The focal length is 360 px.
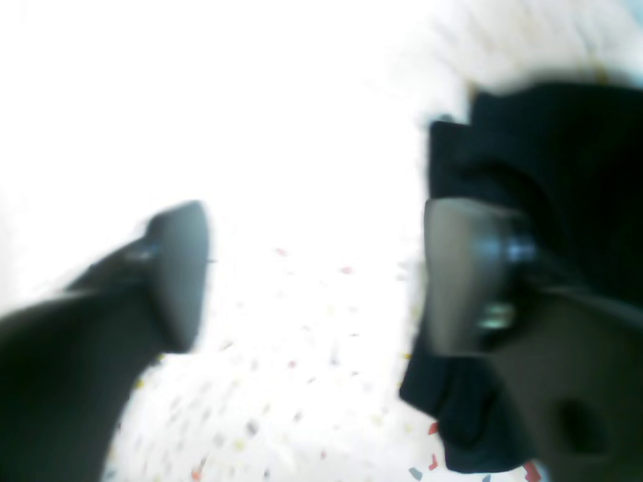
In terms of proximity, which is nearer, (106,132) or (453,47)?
(453,47)

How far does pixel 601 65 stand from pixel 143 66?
0.329 metres

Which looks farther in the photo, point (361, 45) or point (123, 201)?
point (123, 201)

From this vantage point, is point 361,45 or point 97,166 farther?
point 97,166

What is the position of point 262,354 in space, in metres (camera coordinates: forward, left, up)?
(0.295, 0.047, -0.092)

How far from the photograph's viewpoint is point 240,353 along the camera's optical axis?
0.303 m

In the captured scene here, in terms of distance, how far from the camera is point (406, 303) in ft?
0.809

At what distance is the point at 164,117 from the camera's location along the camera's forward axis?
304mm

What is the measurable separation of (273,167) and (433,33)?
0.137 metres

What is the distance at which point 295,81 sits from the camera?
0.259 meters

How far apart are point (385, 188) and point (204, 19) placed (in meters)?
0.192

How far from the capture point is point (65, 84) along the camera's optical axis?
1.129 ft

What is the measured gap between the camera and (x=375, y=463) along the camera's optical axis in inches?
10.36

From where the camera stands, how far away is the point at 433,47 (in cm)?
22.7

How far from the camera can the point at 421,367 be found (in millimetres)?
244

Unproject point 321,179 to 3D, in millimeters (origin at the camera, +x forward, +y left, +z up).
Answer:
(261, 0, 44)

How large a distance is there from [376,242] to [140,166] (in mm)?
217

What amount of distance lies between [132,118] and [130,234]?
0.334ft

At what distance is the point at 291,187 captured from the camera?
270 mm

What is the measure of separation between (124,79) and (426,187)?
273mm

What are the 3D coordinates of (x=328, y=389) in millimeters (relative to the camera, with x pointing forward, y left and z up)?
(274, -5, -112)
